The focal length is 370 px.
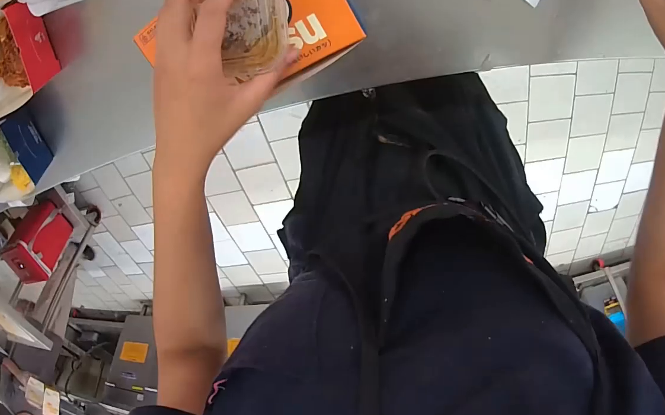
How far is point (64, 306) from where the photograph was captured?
1861 millimetres

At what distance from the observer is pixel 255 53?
0.758ft

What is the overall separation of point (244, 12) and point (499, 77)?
1211mm

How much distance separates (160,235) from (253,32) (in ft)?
0.581

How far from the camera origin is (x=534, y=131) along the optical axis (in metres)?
1.279

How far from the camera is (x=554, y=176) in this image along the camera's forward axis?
141.3cm

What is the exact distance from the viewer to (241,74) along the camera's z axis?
24.3cm

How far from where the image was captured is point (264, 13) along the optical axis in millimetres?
212

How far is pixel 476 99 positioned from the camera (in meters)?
0.494

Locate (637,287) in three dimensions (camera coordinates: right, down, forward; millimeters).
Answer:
(273, 76, 239)

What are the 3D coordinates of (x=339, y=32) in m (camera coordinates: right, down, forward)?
(0.002, -0.133, 0.256)

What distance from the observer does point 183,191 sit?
10.27 inches

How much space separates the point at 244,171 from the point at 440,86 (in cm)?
116.3

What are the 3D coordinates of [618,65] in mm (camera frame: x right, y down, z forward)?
(1096, -566, 1020)

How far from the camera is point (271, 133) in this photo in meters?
1.398
